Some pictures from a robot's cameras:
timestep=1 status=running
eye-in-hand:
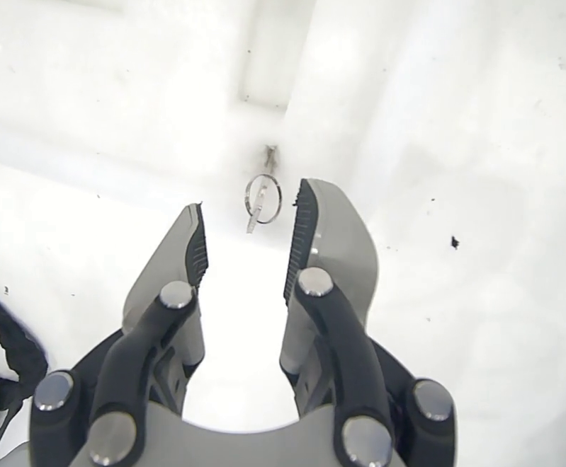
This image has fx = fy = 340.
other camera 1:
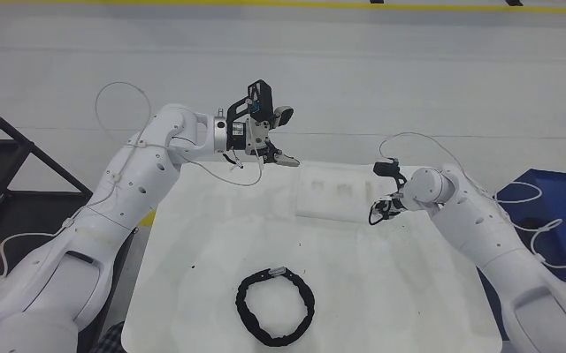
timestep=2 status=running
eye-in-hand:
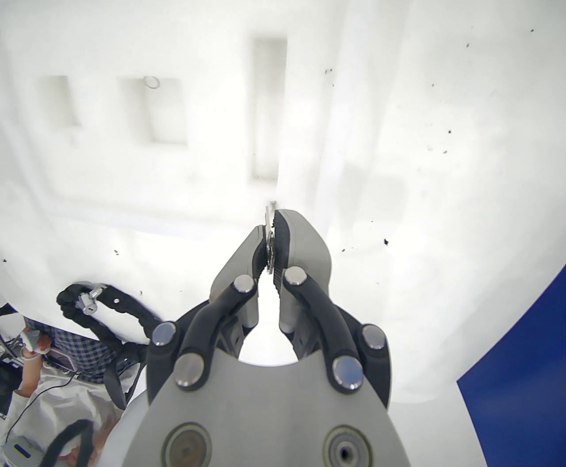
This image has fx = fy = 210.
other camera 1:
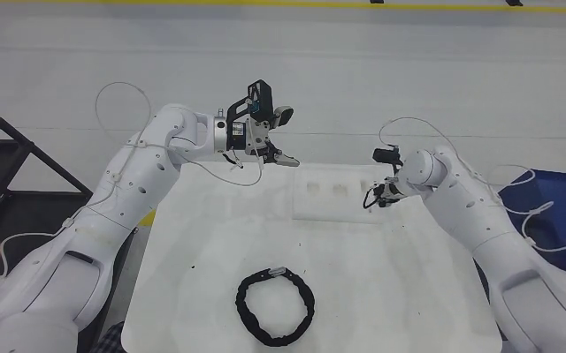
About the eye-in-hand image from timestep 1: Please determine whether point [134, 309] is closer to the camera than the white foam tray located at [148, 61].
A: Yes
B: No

A

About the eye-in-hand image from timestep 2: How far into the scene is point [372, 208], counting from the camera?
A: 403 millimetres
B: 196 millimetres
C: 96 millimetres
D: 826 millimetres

B

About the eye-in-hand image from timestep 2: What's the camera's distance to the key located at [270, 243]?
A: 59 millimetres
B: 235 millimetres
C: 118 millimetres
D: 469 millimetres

C

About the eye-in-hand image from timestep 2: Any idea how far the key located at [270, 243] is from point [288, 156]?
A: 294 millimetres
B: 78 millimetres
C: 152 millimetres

B

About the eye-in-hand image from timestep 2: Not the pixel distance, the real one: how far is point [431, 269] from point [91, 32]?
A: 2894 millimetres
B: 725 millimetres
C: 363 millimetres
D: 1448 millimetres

C

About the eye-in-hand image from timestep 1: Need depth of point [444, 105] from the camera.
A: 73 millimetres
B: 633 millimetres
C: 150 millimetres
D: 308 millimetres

C

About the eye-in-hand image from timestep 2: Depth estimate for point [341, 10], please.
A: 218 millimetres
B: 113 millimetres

B

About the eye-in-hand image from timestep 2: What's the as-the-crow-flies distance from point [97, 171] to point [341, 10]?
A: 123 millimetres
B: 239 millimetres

B

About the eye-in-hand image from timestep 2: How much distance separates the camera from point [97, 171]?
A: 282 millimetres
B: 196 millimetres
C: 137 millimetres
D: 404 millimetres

B

